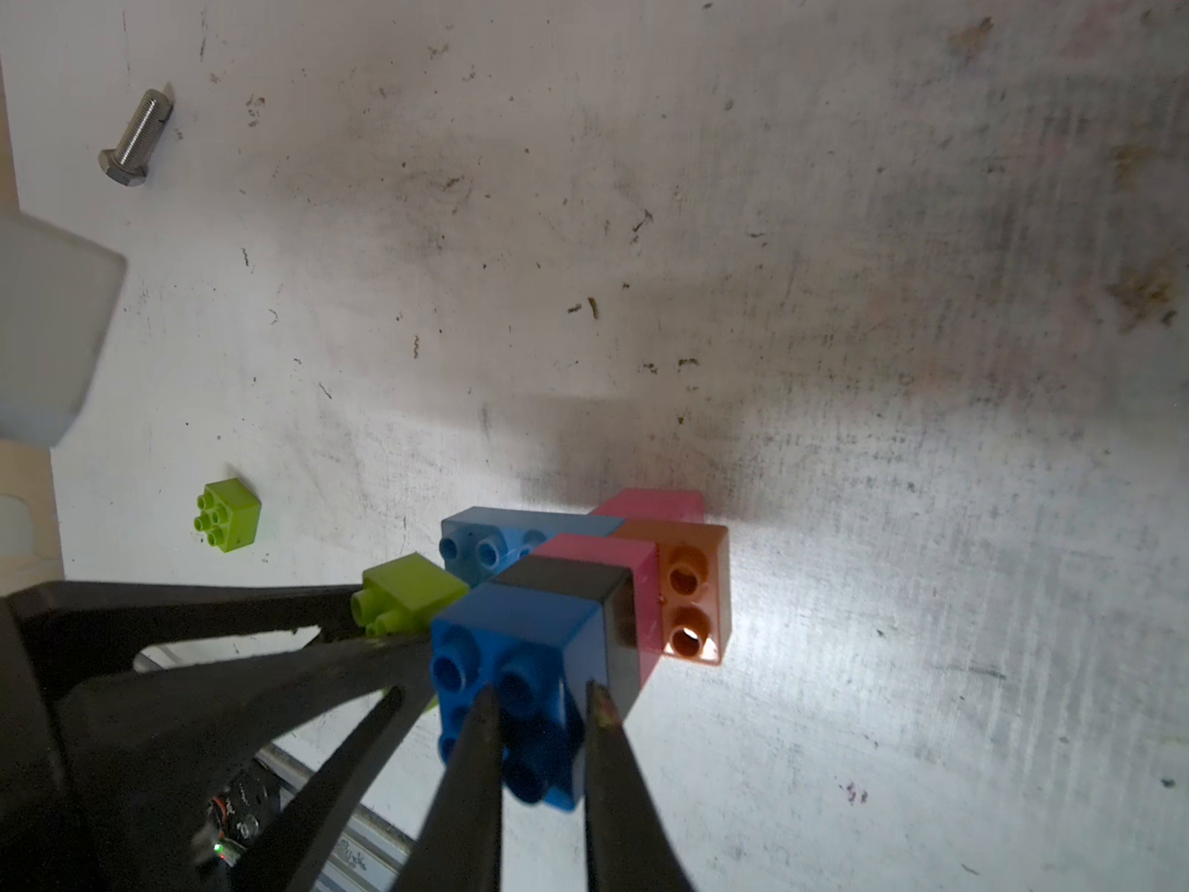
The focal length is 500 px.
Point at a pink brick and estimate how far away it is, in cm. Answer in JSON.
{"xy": [635, 503], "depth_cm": 18.6}
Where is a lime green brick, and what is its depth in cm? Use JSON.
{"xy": [229, 509], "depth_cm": 31.3}
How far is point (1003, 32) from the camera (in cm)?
13.7
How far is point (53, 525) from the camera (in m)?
0.55
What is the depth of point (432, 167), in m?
0.23
